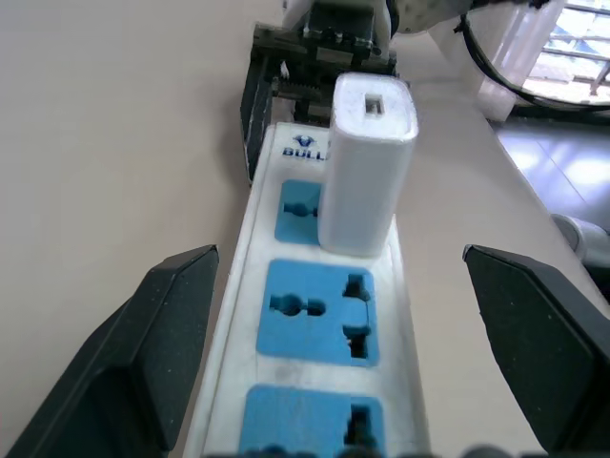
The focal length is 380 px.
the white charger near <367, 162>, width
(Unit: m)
Around 0.022 m, I'd say.

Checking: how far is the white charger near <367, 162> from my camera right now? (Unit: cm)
It's roughly 9.9 cm from the lens.

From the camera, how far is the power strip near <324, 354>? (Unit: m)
It's 0.101 m away.

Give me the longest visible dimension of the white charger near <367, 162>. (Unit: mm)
57 mm or so.

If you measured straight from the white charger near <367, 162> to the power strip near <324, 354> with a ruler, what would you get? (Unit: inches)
2.1 in

